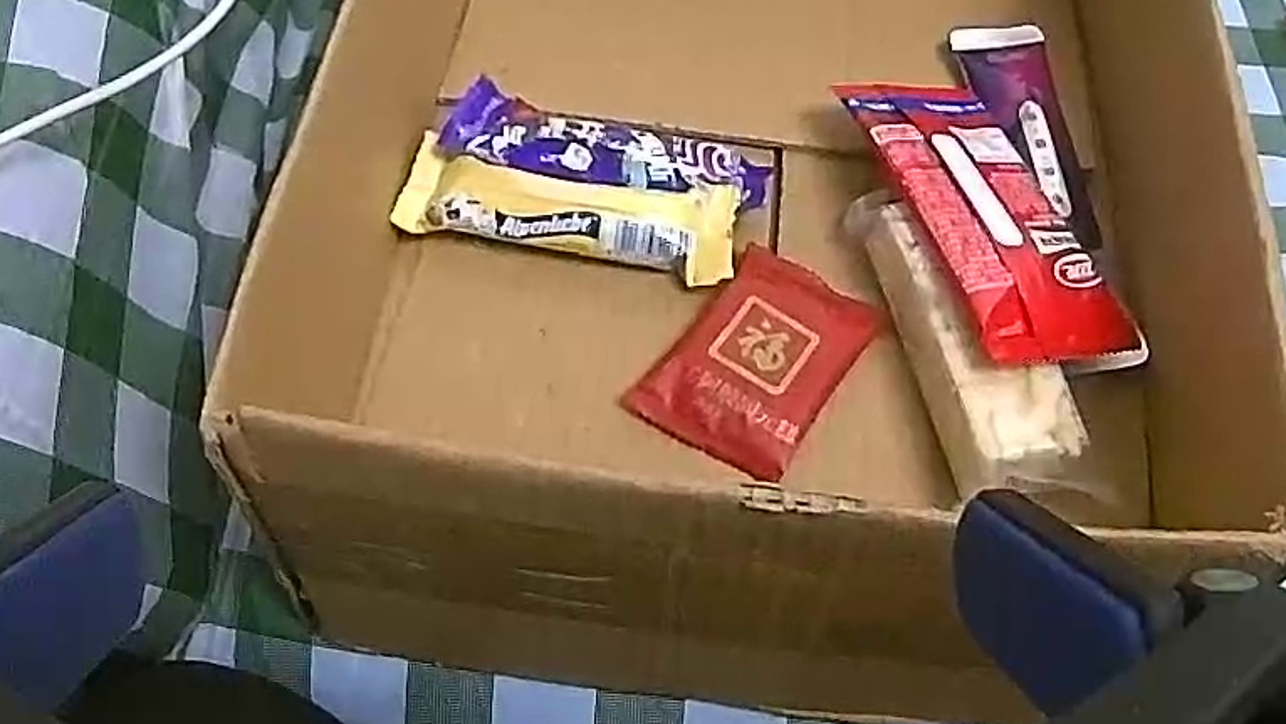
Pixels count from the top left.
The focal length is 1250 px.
[request] Which direction on screen, down or up, brings the small red packet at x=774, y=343 to the gold snack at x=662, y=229?
[reply] Up
[request] Would the small red packet be too wide to fit between fingers spread 20 mm apart?
[reply] Yes
